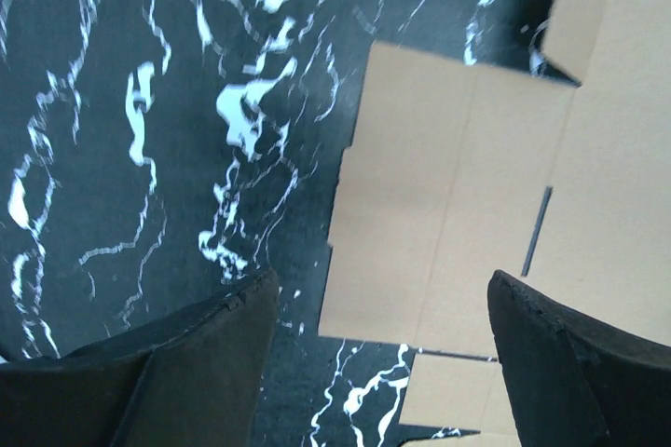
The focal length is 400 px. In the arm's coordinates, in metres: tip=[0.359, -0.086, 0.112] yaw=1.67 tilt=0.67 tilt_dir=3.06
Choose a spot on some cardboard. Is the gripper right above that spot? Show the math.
Cardboard: at (654, 144)
Where the gripper would land: (360, 223)
Error right in the picture ≈ 0.186 m
Error up in the picture ≈ 0.048 m
Picture right, in the arm's axes = (cos(yaw), sin(yaw)) = (cos(1.67), sin(1.67)) = (-0.099, 0.995)
Picture up, in the arm's axes = (-sin(yaw), cos(yaw)) = (-0.995, -0.099)
Move = error right × picture right + error up × picture up = 0.186 × (-0.099, 0.995) + 0.048 × (-0.995, -0.099) = (-0.066, 0.180) m
Goal = tip + move = (0.359, -0.086) + (-0.066, 0.180) = (0.293, 0.094) m
Distance to move = √((-0.066)² + 0.180²) = 0.192 m
Lined up (within 0.02 m)? 0.192 ≥ 0.02, so no
